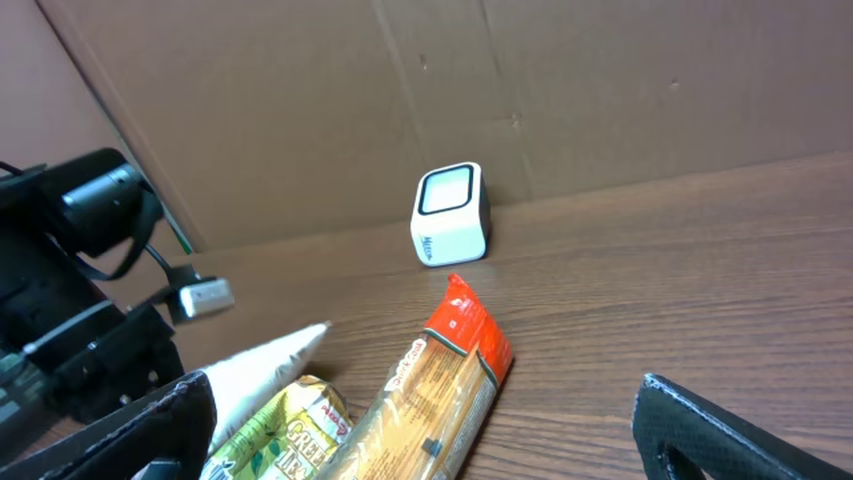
**Question:** Say the depth of the green packet at pixel (291, 435). Report lengths in centimetres. Leave out the unit.
**Answer:** 31.5

**Question:** Tell me the horizontal and vertical moves to align the end effector with the green packet at pixel (291, 435). Report lengths in centimetres.
**Answer:** left by 9.7, down by 19.1

